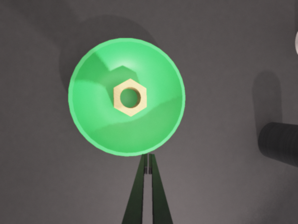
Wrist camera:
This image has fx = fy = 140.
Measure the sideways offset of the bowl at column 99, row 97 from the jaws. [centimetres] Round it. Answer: 5 left
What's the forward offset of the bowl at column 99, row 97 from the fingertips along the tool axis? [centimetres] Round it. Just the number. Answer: 5
